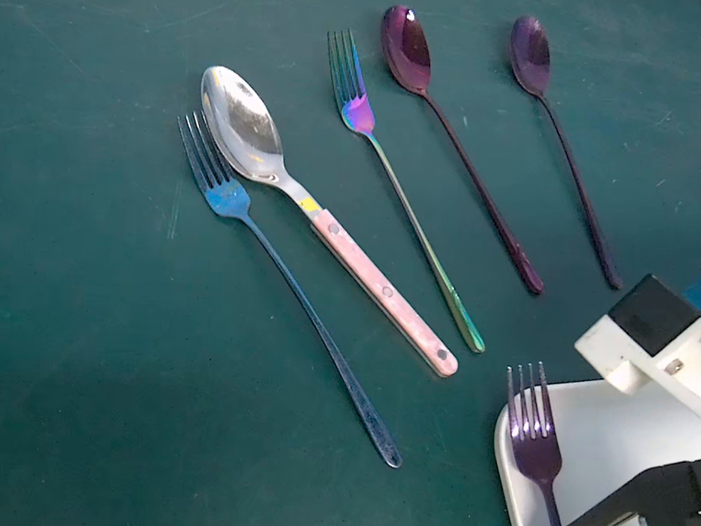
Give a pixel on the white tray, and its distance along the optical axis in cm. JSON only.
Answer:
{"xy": [620, 443], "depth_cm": 32.1}

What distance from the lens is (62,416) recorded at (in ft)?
0.726

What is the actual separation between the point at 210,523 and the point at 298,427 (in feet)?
0.200

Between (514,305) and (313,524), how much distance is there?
0.182 metres

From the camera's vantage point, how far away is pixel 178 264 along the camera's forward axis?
27.4 centimetres

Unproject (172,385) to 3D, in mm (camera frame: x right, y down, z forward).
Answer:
(-87, 57, 245)

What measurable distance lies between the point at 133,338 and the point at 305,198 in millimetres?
123

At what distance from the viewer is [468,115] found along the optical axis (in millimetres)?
403

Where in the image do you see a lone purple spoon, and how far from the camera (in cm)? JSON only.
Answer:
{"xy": [530, 54], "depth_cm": 44.0}

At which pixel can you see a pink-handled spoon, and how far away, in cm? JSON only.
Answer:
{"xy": [250, 125], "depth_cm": 30.8}

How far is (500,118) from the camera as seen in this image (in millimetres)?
414

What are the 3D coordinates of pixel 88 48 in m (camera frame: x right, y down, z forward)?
(-0.153, -0.113, 0.315)

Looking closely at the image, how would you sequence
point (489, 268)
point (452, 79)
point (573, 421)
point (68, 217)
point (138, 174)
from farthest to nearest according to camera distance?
point (452, 79), point (489, 268), point (573, 421), point (138, 174), point (68, 217)

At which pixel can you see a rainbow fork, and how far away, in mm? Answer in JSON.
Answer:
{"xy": [363, 118], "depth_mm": 361}

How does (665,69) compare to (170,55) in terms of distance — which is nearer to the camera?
(170,55)

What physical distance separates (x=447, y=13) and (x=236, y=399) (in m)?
0.329

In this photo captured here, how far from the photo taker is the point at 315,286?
11.72 inches

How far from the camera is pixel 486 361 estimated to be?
12.45 inches

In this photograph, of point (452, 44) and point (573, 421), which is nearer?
point (573, 421)

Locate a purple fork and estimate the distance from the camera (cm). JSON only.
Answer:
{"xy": [533, 443], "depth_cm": 29.3}

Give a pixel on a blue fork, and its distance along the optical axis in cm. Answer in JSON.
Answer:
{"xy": [275, 264], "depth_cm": 29.5}

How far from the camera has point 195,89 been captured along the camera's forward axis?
1.077 ft

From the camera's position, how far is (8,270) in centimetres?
24.2
